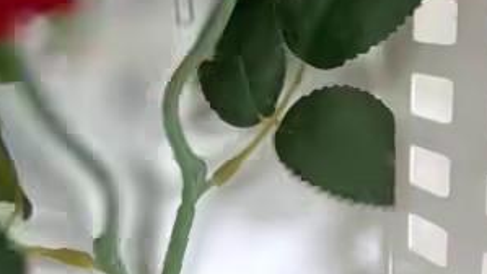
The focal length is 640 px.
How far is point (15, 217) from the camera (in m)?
0.19
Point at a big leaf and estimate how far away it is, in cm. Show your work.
Pixel: (349, 144)
Opposite edges: (276, 146), (394, 146)
Apparent size = 394 - 276 = 118 px
Physical size ≈ 3.8 cm
Distance = focal length · physical size / apparent size = 640 · 3.8 / 118 = 20.6 cm
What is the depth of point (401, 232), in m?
0.24
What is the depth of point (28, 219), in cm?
19.3
